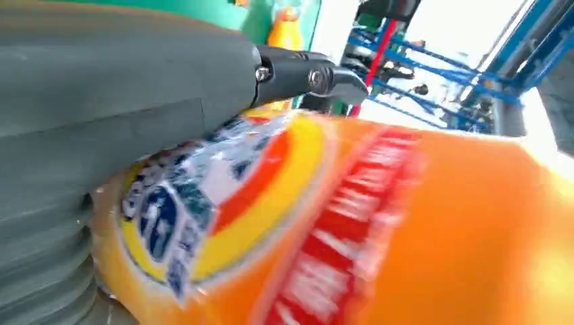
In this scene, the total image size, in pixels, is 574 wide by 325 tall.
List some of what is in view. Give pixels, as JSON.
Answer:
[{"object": "bottle", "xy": [380, 223]}]

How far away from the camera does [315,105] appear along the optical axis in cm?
112.4
